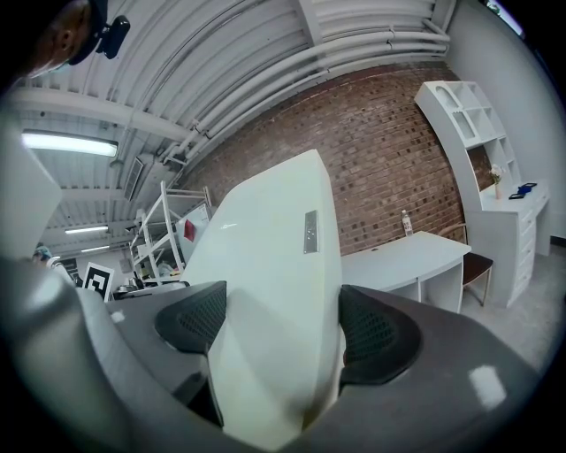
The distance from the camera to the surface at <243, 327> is 7.6 cm.
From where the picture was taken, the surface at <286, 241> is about 10.5 cm away.
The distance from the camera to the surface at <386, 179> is 97.2 cm.
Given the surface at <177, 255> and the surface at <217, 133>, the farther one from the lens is the surface at <217, 133>.
